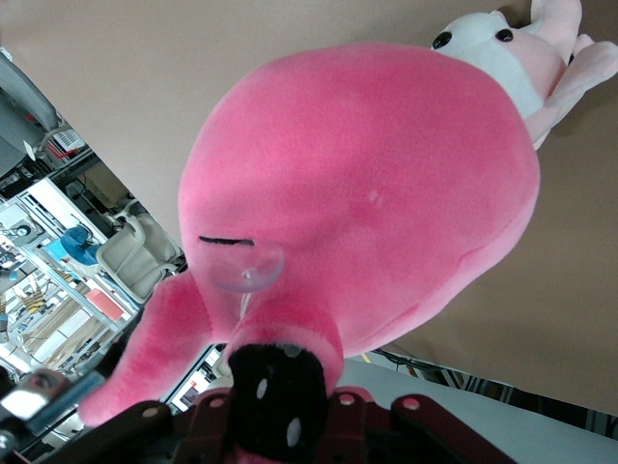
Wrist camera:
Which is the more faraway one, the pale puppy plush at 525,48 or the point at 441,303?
the pale puppy plush at 525,48
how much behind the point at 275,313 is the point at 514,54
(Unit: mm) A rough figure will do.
approx. 130 mm
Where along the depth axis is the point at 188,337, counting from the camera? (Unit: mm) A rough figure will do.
approx. 156 mm
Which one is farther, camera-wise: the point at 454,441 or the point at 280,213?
the point at 280,213
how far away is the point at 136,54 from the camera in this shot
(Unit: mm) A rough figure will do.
approx. 724 mm
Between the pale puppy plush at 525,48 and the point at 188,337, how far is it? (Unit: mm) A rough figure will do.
approx. 283 mm
